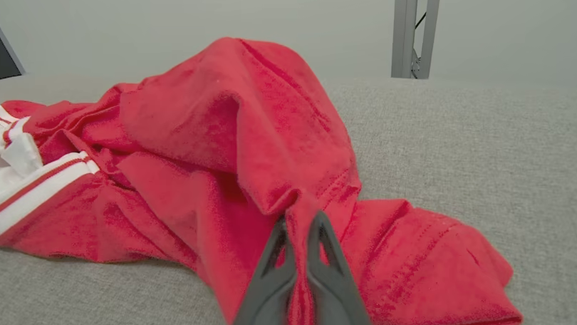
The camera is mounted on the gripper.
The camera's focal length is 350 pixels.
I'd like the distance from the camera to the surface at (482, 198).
~18.9 cm
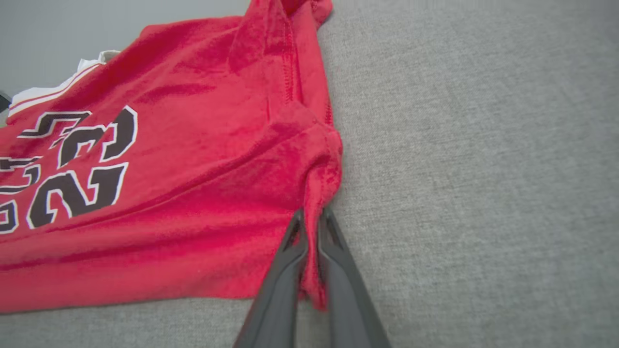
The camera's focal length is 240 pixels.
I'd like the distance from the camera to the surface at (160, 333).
~10.2 cm
